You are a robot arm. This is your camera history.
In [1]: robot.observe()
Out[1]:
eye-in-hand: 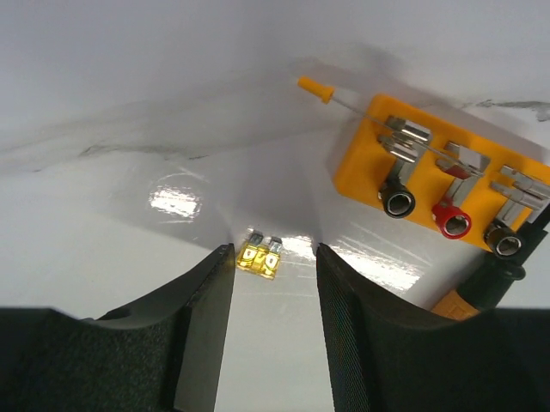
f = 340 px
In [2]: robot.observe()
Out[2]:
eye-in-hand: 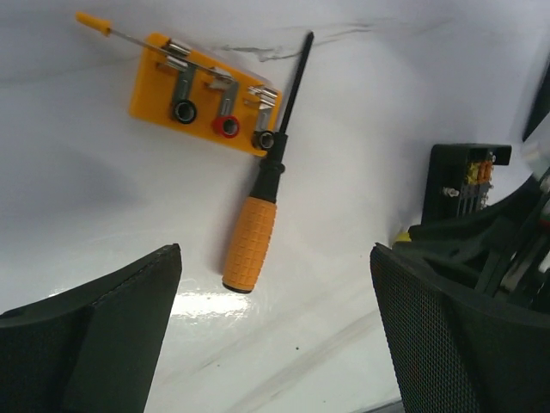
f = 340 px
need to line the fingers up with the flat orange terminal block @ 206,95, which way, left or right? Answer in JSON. {"estimate": "left"}
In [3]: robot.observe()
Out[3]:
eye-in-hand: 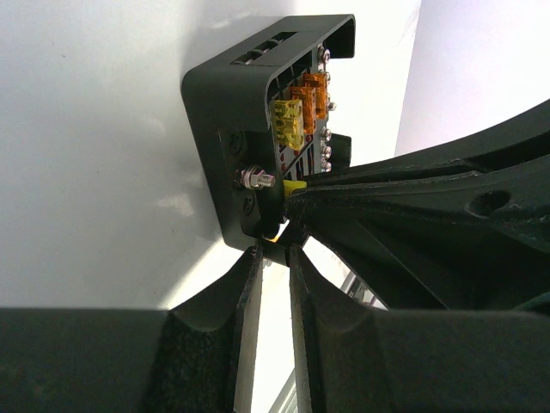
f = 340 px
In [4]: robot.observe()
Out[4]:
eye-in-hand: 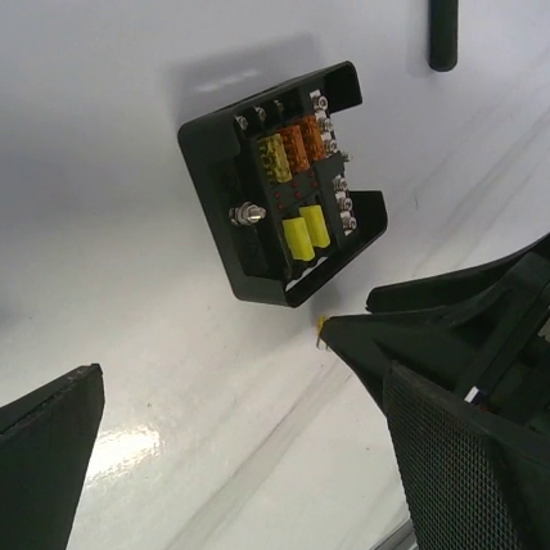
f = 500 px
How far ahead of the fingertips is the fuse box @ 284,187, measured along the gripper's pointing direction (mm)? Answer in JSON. {"estimate_mm": 97}
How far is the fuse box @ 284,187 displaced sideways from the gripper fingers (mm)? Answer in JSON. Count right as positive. {"right_mm": 24}
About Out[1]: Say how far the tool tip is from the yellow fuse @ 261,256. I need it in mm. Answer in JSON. {"estimate_mm": 5}
